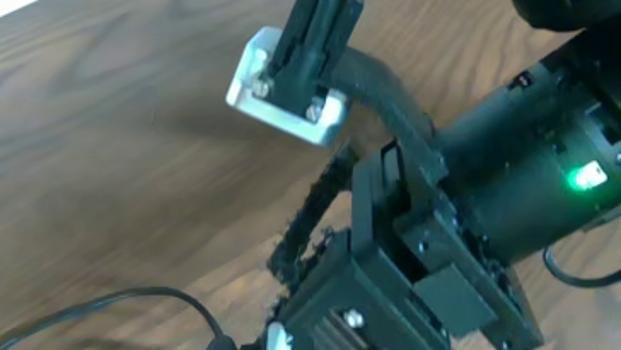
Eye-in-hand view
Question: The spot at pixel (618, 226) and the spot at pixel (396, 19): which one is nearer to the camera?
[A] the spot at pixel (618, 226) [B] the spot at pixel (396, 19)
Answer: [A]

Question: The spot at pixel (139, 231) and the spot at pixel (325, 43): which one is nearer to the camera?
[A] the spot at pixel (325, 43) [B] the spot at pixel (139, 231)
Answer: [A]

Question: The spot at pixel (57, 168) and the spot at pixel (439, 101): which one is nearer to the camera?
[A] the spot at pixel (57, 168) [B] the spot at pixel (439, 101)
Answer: [A]

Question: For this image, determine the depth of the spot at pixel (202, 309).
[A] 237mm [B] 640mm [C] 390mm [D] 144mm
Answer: [C]

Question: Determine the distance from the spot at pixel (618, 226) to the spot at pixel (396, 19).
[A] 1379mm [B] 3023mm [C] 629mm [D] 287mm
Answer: [D]

